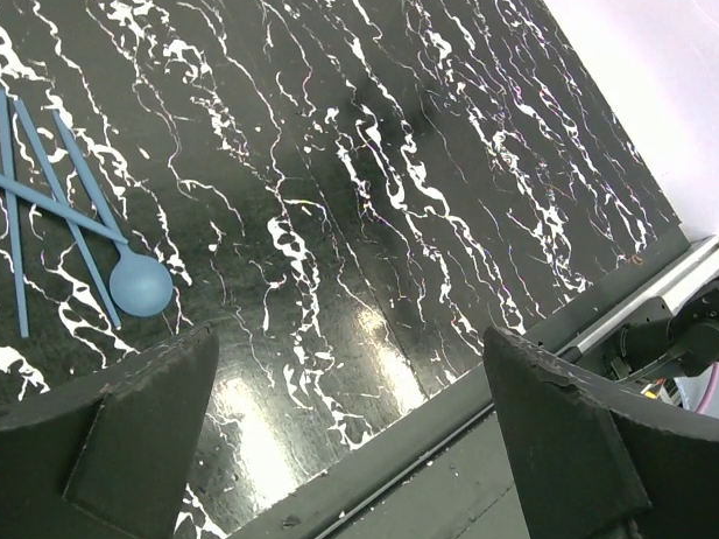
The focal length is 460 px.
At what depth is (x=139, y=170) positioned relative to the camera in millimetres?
361

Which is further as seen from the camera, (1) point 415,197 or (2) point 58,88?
(1) point 415,197

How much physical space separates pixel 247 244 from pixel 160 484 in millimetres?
286

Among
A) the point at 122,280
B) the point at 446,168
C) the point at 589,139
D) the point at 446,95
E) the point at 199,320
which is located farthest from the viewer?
the point at 589,139

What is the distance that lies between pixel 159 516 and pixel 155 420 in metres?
0.02

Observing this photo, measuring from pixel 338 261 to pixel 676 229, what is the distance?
0.53 m

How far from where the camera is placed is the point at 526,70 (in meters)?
0.62

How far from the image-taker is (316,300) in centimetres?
38.7

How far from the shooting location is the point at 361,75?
0.49 meters

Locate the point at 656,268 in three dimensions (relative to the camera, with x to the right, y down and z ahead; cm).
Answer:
(40.7, -0.1, 61.7)

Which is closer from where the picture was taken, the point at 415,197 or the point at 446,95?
the point at 415,197

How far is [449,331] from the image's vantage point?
431 millimetres

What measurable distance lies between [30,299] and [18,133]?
5.04 inches

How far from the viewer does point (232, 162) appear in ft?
1.30

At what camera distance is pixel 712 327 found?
397 mm

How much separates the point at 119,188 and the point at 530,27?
0.61m

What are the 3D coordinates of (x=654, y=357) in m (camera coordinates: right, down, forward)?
(0.307, 0.092, 0.468)

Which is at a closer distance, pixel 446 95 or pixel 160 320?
pixel 160 320

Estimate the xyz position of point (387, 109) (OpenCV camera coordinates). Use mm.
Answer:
(30, -173, 492)

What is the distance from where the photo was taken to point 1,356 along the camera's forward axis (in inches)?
11.28

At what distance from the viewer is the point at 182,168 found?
37.7cm

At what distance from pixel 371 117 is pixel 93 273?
0.994ft

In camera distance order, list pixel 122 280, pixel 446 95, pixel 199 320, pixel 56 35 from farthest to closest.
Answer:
1. pixel 446 95
2. pixel 56 35
3. pixel 199 320
4. pixel 122 280
